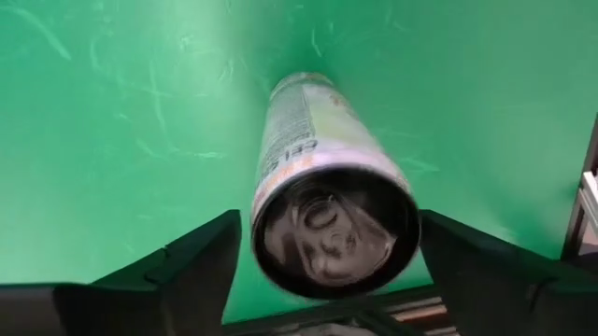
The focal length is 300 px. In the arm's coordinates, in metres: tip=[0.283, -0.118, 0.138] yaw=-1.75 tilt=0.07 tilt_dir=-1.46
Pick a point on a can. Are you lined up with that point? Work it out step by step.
Can: pixel (337, 225)
Going straight down, the gripper lands at: (329, 224)
Gap right in the image ≈ 0.001 m
Gap up in the image ≈ 0.006 m
Image right, in the arm's axes = (cos(yaw), sin(yaw)) = (cos(-1.75), sin(-1.75)) = (-0.178, -0.984)
Image up, in the arm's axes = (-sin(yaw), cos(yaw)) = (0.984, -0.178)
Move = gap right × image right + gap up × image up = 0.001 × (-0.178, -0.984) + 0.006 × (0.984, -0.178) = (0.006, -0.002) m
Goal = tip + move = (0.283, -0.118) + (0.006, -0.002) = (0.289, -0.120) m
Length of the move = √(0.006² + (-0.002)²) = 0.006 m
Lined up (within 0.02 m)? 0.006 < 0.02, so yes
